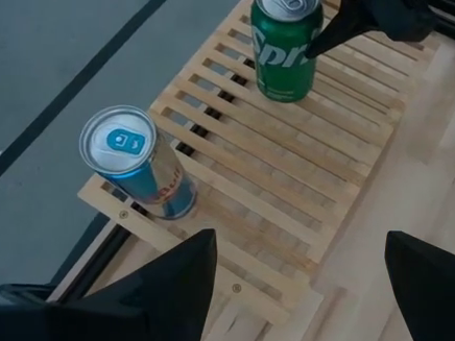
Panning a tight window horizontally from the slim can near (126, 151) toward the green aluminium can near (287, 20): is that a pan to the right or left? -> Right
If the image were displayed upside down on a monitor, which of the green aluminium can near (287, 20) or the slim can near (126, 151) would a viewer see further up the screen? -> The slim can
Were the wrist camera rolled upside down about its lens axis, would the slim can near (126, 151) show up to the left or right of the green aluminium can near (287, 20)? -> Right
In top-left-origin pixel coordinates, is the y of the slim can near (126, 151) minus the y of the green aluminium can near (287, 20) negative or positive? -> Positive
